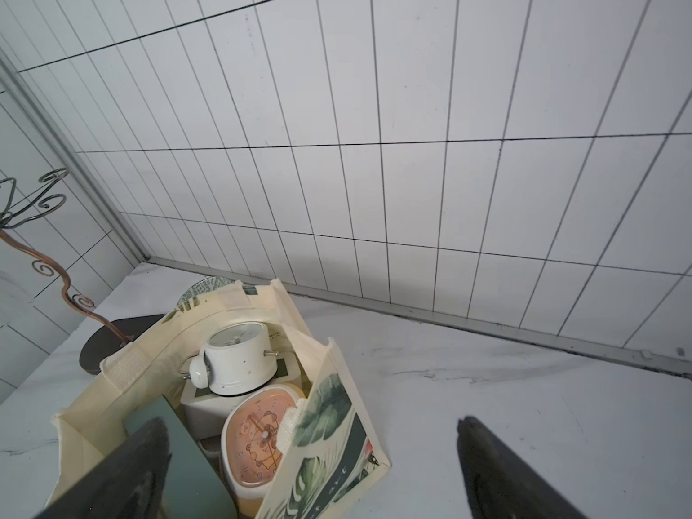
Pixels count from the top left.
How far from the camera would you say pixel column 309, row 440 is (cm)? 23.1 cm
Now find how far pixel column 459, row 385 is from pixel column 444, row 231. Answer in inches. 8.6 in
